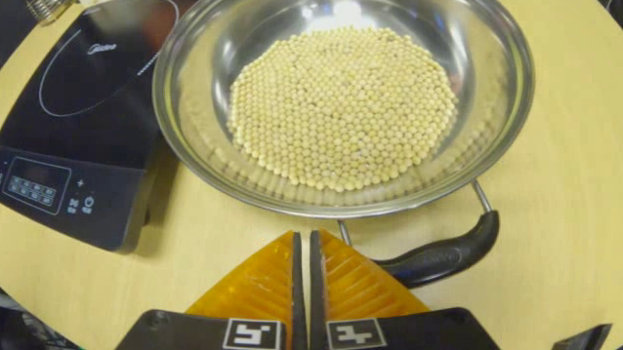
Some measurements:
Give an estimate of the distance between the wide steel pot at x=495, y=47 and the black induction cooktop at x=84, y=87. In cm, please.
Around 38.8 cm, point to point.

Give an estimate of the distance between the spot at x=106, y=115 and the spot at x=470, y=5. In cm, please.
Around 34.3 cm, point to point.

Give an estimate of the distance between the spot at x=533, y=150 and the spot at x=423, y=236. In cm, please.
Around 12.4 cm, point to point.

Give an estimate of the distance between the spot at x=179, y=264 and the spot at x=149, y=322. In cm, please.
Around 16.9 cm, point to point.

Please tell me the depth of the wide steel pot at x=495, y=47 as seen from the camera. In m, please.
Approximately 0.207 m.

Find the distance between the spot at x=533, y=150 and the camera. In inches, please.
That's 8.4 in.

